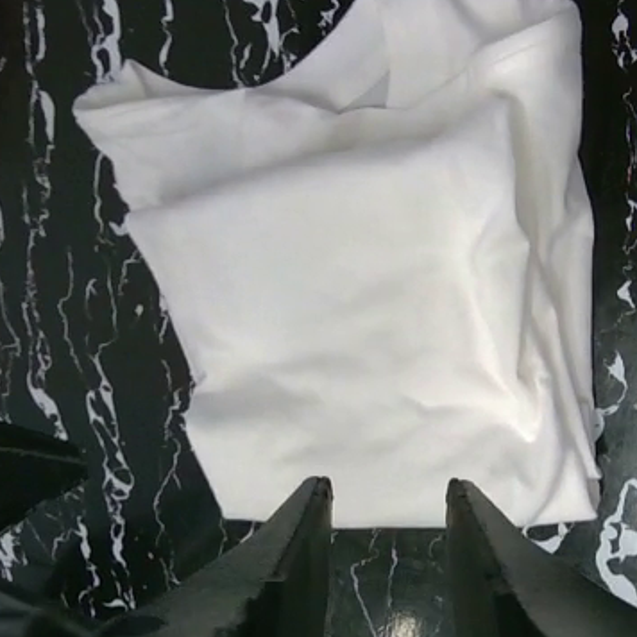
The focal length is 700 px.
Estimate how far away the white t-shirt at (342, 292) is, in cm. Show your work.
True size ≈ 23.2 cm
Opposite edges: (325, 39), (358, 527)
Apparent size = √((358 − 325)² + (527 − 39)²) = 489 px
Depth = focal length × true size ÷ apparent size = 700 × 23.2 ÷ 489 = 33.2 cm
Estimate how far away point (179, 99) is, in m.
0.35
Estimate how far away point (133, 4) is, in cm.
35.7
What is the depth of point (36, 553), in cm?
54.3
